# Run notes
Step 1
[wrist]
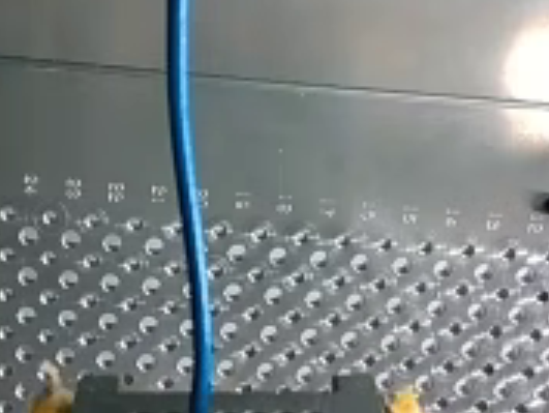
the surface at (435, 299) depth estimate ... 0.460 metres.
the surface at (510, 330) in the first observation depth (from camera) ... 0.466 metres.
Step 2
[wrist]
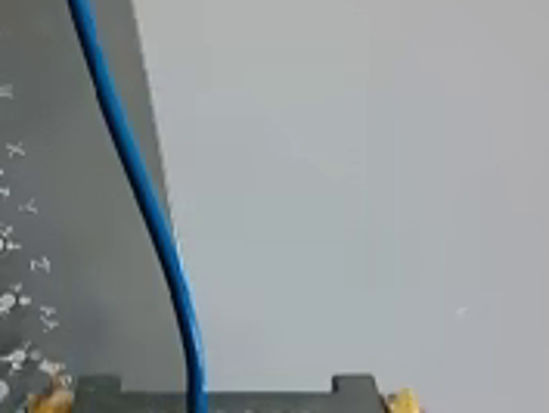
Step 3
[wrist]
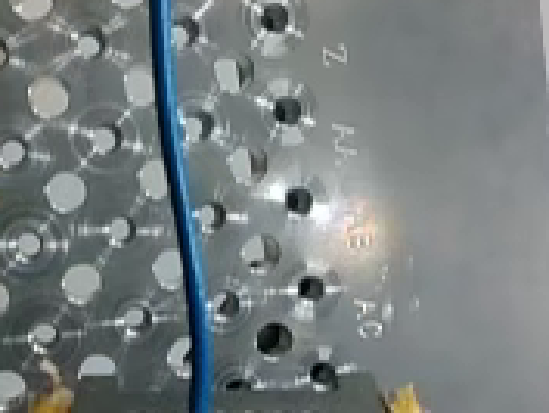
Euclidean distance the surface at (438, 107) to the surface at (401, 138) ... 0.011 metres.
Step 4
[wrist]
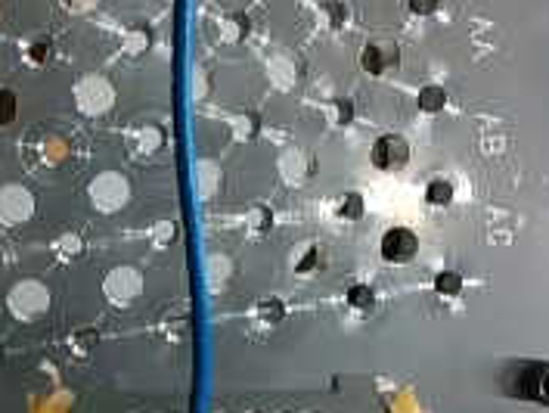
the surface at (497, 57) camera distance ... 0.207 metres.
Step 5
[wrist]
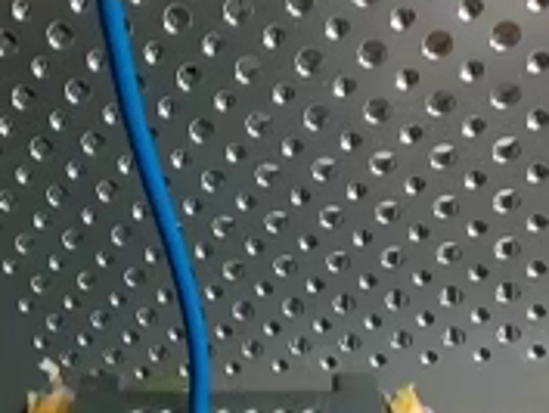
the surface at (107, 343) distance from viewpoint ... 0.387 metres.
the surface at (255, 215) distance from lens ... 0.346 metres.
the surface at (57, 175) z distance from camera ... 0.344 metres.
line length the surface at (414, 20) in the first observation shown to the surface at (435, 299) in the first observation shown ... 0.132 metres.
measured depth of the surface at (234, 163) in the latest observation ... 0.335 metres.
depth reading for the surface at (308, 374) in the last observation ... 0.387 metres.
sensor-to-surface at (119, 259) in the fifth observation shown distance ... 0.362 metres.
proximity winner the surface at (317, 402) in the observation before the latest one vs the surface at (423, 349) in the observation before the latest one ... The surface at (317, 402) in the observation before the latest one.
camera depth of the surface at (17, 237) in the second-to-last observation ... 0.189 metres.
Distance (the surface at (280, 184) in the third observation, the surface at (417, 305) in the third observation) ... 0.043 metres.
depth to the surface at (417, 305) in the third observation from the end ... 0.216 metres.
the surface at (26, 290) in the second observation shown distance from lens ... 0.316 metres.
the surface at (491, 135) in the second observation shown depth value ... 0.392 metres.
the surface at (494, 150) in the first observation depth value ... 0.446 metres.
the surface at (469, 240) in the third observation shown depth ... 0.219 metres.
